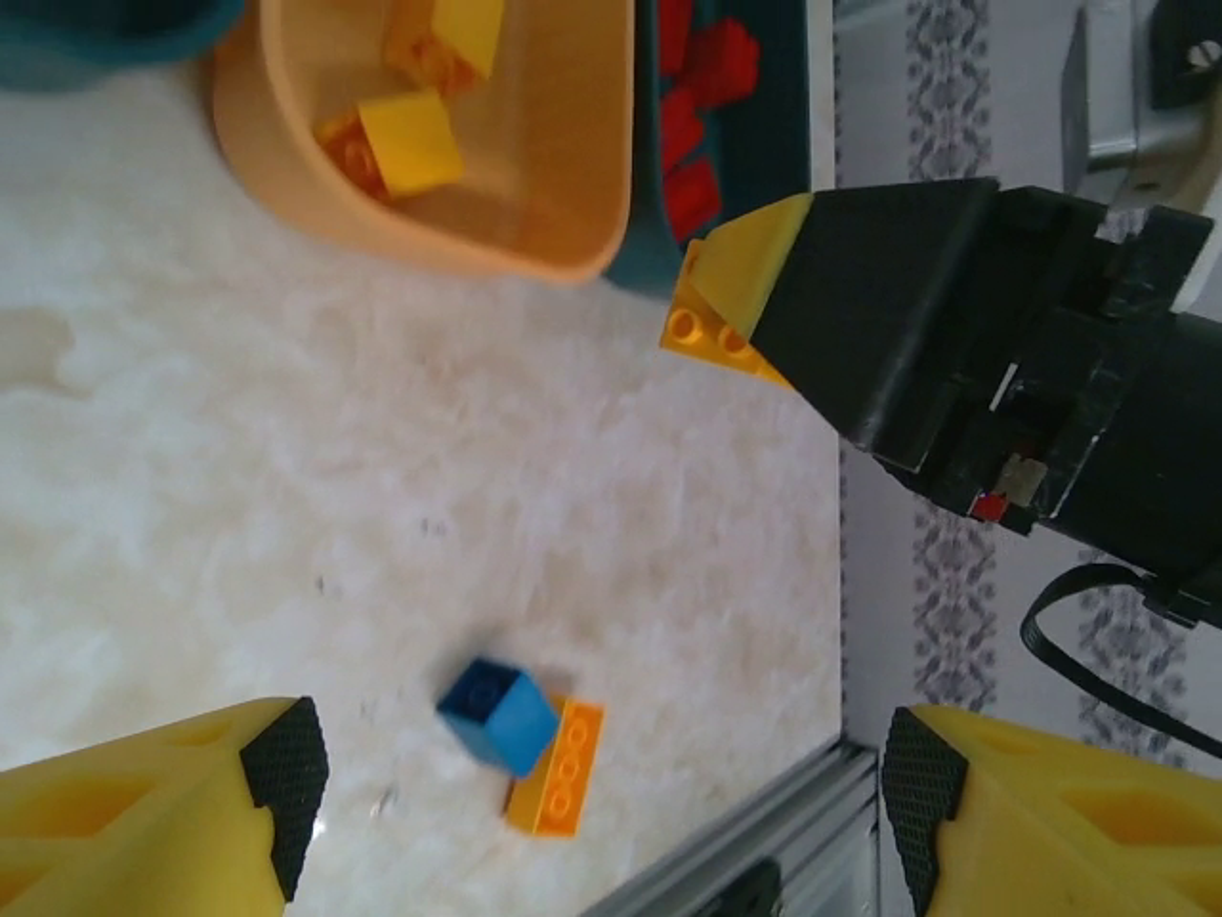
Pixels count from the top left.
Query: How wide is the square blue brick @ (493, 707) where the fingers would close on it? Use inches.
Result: I'd say 2.0 in.
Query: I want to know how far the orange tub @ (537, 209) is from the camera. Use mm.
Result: That's 356 mm.
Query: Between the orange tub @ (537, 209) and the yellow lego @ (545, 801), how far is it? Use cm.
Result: Around 28.0 cm, point to point.
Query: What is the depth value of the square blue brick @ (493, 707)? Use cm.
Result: 31.5 cm or so.
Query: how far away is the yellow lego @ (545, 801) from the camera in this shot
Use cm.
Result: The depth is 35.3 cm.
